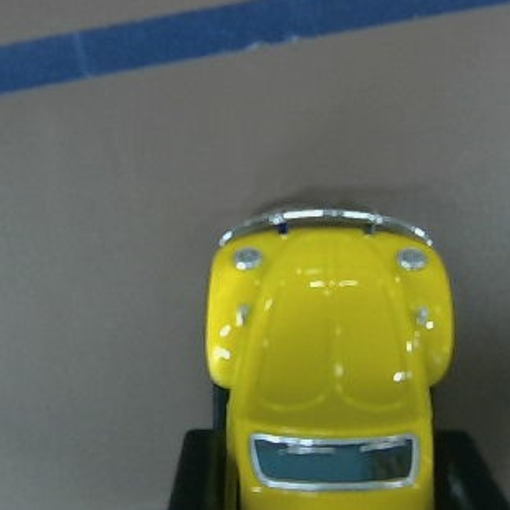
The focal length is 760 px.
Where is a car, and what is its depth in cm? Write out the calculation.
Pixel: (330, 299)
Opposite edges: (228, 400), (430, 400)
Span in pixels = 430 - 228 = 202 px
Actual span ≈ 3.7 cm
Depth = focal length * actual span / span in pixels = 760 * 3.7 / 202 = 13.9 cm
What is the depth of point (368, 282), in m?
0.148
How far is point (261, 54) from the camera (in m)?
0.164
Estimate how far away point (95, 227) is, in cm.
16.6
